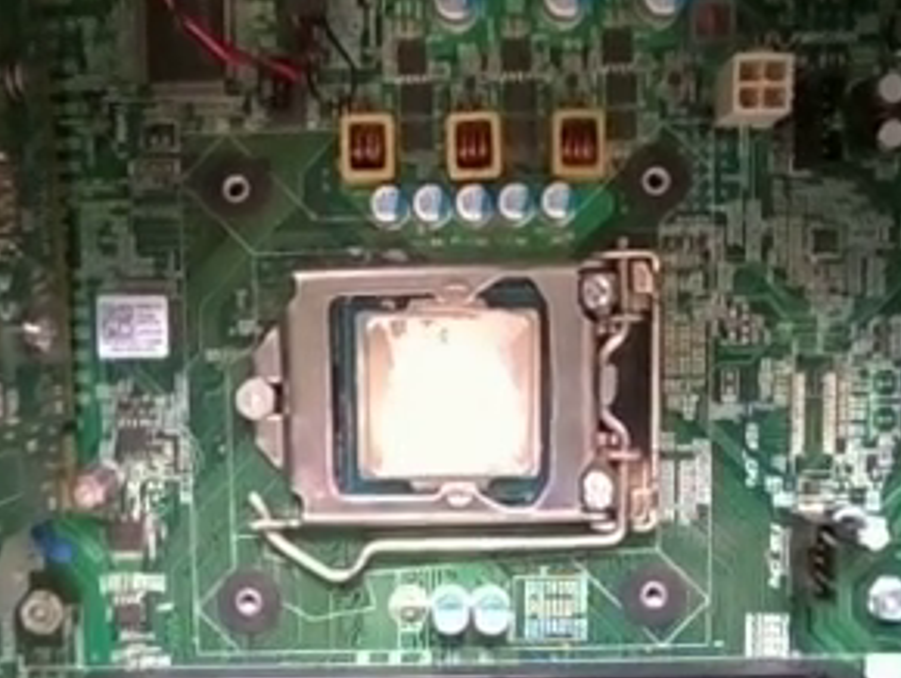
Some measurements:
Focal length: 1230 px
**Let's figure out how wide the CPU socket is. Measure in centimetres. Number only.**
4.6

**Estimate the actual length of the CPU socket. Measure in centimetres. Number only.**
7.5

